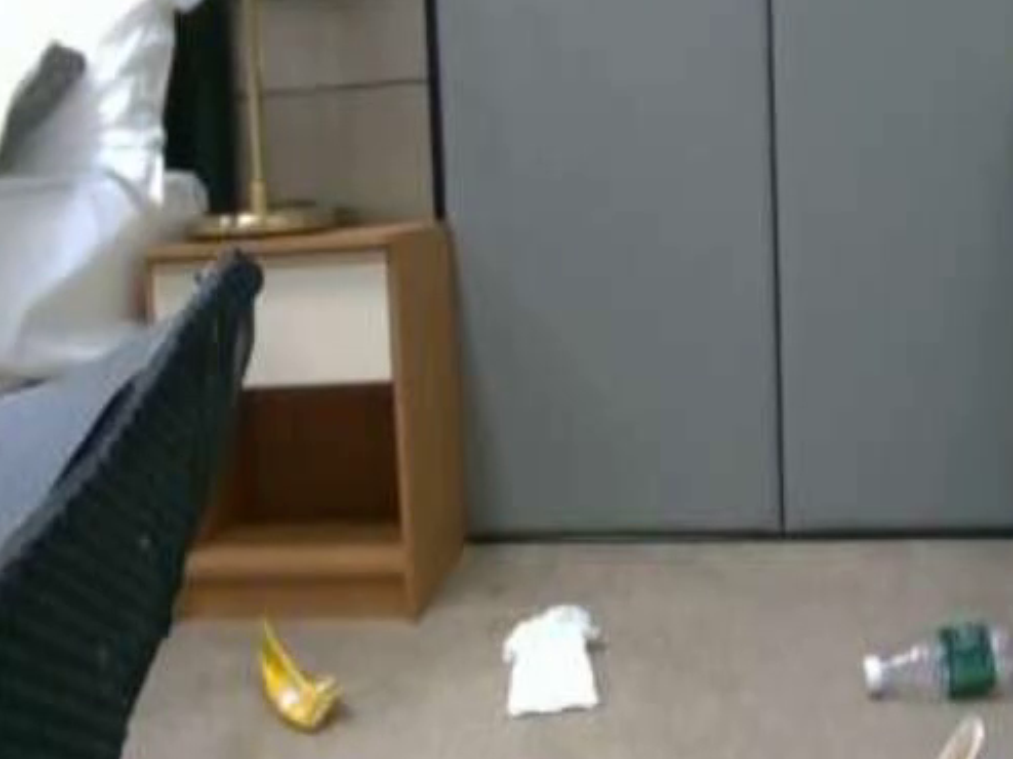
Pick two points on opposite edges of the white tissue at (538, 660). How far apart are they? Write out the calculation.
Physical size ≈ 10.8 cm
Endpoints: (507, 663), (591, 656)
Size in pixels = √((591 - 507)² + (663 - 656)²) = 84 px
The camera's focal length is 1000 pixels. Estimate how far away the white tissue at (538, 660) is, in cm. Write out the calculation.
Depth = focal length × physical size / size in pixels = 1000 × 10.8 / 84 = 128.6 cm
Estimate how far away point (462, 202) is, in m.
1.707
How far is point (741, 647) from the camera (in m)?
1.335
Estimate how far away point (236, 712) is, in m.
1.228
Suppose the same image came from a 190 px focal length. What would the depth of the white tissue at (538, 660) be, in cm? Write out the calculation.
Depth = focal length × physical size / size in pixels = 190 × 10.8 / 84 = 24.4 cm
